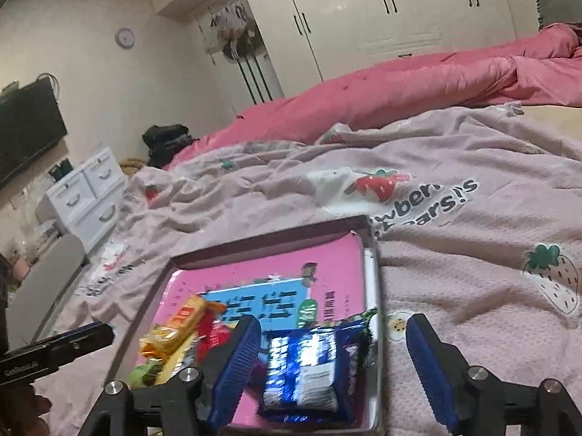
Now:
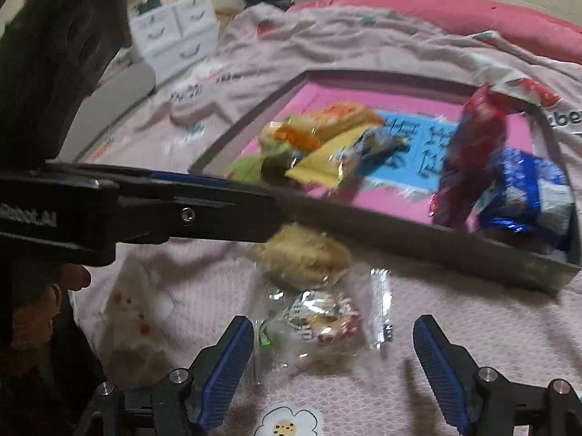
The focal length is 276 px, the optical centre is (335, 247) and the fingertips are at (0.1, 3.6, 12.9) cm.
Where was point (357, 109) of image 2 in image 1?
[196, 308]
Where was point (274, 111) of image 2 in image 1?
[152, 313]
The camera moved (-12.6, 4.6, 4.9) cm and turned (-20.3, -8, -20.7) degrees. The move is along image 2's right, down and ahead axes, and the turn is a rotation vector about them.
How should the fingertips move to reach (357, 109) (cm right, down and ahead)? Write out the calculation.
Match in image 1: (196, 308)
Lens distortion: too large to triangulate
Estimated depth ≈ 22.8 cm
Right of the camera ≈ 2.0 cm
Down from the camera ≈ -12.5 cm
Offset = (right, down, depth) - fingertips = (2.0, -12.5, 22.8) - (0.1, 3.6, 12.9) = (1.9, -16.1, 9.9) cm
Is that point where the fingertips would close? no
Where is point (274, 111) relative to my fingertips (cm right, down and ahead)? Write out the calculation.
Match in image 1: (152, 313)
Lens distortion: too large to triangulate
Estimated depth ≈ 28.4 cm
Right of the camera ≈ -7.0 cm
Down from the camera ≈ -15.6 cm
Offset = (right, down, depth) - fingertips = (-7.0, -15.6, 28.4) - (0.1, 3.6, 12.9) = (-7.1, -19.2, 15.5) cm
Is that point where the fingertips would close? no
